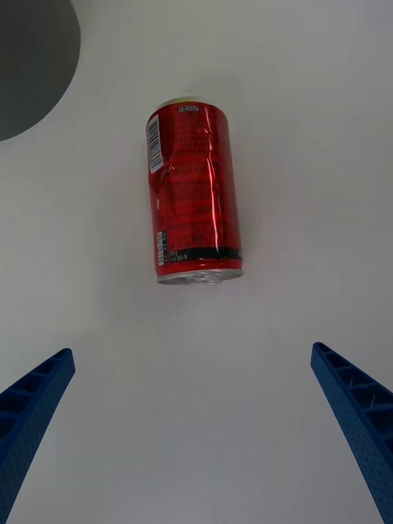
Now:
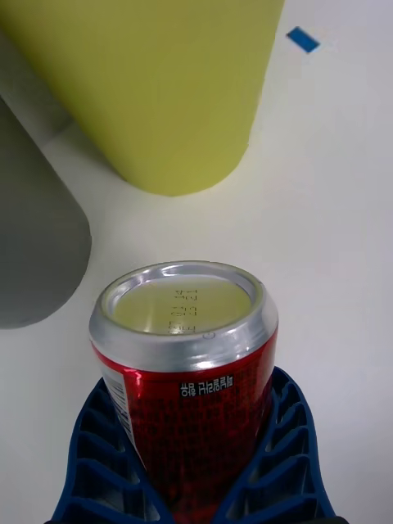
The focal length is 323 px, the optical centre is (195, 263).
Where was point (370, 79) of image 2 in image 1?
out of view
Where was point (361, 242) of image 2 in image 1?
out of view
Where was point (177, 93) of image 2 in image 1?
out of view
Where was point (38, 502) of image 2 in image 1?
[77, 303]
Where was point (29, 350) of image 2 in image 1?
[36, 161]
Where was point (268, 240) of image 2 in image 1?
out of view
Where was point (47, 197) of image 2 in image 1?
out of view
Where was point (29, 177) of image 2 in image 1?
out of view
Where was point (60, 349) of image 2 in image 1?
[70, 150]
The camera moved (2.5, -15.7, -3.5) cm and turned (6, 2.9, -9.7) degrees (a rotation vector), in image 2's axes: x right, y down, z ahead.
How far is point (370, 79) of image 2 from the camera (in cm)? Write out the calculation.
Same point in image 1: out of view, so can't triangulate
Depth by eye: about 31.7 cm
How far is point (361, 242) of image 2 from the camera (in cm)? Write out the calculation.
Same point in image 1: out of view, so can't triangulate
Depth by eye: about 27.9 cm
